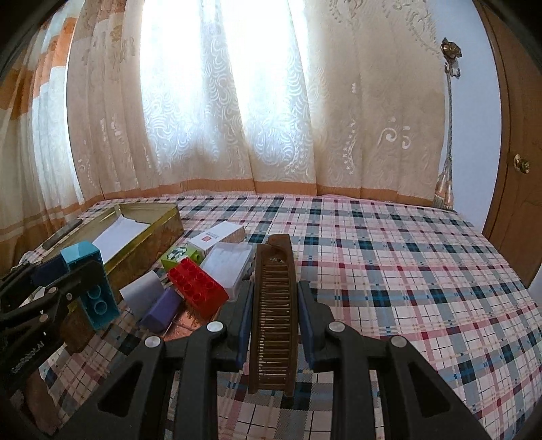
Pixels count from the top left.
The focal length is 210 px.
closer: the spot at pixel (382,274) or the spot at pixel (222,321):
The spot at pixel (222,321).
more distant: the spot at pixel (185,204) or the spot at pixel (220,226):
The spot at pixel (185,204).
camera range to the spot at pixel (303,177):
45.3 cm.
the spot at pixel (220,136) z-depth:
42.2 cm.
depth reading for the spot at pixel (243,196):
48.4 cm.
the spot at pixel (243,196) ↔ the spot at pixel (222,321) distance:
42.3 cm.
